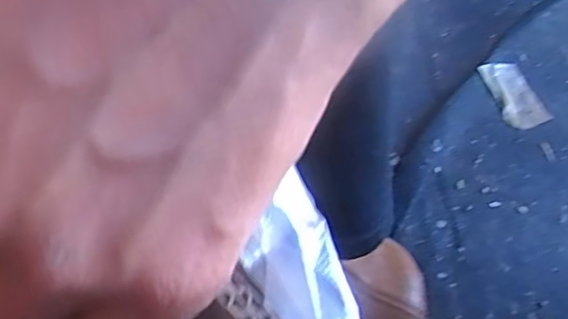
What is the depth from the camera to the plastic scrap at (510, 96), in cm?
57.9
